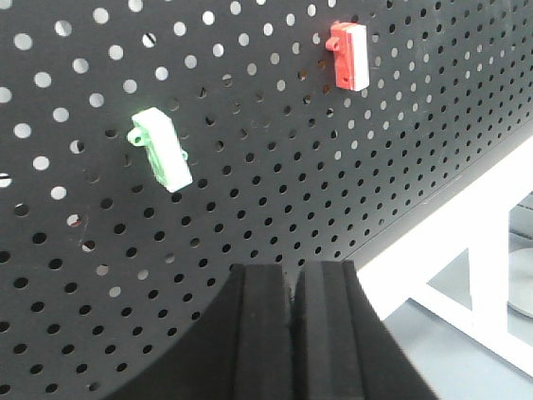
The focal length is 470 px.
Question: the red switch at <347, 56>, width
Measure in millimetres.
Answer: 20 millimetres

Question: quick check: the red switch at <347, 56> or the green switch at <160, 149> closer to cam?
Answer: the green switch

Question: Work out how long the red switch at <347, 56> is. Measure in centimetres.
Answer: 3.9 centimetres

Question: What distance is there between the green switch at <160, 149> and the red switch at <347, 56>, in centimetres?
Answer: 12.4 centimetres

